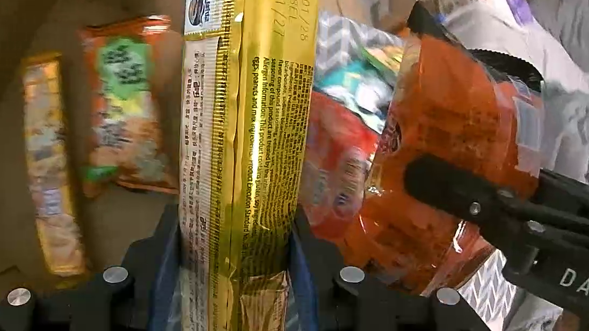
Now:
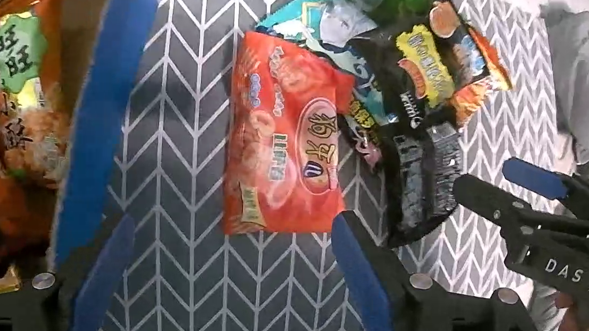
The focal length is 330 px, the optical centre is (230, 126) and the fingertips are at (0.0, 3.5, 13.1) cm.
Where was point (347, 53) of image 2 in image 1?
[375, 117]
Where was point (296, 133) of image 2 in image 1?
[334, 171]
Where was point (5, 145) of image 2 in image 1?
[97, 142]
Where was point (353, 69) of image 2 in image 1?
[377, 128]
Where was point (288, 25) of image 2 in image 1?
[335, 89]
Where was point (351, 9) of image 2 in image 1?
[381, 83]
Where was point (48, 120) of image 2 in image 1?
[149, 128]
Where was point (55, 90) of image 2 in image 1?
[155, 105]
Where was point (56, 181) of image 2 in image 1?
[142, 181]
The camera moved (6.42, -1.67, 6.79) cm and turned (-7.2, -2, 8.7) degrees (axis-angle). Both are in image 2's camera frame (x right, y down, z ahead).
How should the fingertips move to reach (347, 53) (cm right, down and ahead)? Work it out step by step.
Same point in image 1: (375, 117)
Lens distortion: too large to triangulate
Depth ≈ 24.7 cm
Right of the camera ≈ 9.4 cm
Down from the camera ≈ -5.8 cm
Offset = (right, down, depth) − fingertips = (9.4, -5.8, 24.7) − (0.0, 3.5, 13.1) = (9.4, -9.3, 11.6) cm
Between the fingers? no
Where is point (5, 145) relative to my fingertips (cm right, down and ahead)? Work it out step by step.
Same point in image 1: (97, 142)
Lens distortion: too large to triangulate
Depth ≈ 19.6 cm
Right of the camera ≈ -16.1 cm
Down from the camera ≈ 1.4 cm
Offset = (right, down, depth) − fingertips = (-16.1, 1.4, 19.6) − (0.0, 3.5, 13.1) = (-16.1, -2.1, 6.5) cm
Between the fingers? no
